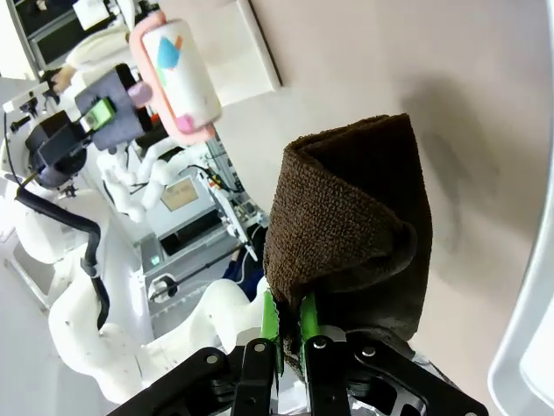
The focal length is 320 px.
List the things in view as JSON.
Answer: ["brown cloth", "black and green gripper", "white robot arm", "pink and white object", "table", "white tray edge"]
Please report the distance between the lens and the point at (528, 43).
Answer: About 8.9 centimeters.
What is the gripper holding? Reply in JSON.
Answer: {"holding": "brown cloth"}
Where along the depth axis is the folded cloth at (347, 236), counting from the camera?
Answer: About 10.9 centimeters.
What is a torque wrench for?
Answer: It tightens bolts or nuts to a set torque.
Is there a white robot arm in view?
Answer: Yes, on the left.
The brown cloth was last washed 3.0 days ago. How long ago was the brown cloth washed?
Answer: 3.0 days ago
Tell me the distance between the folded cloth at (347, 236) and the point at (528, 43).
Answer: About 11.4 centimeters.
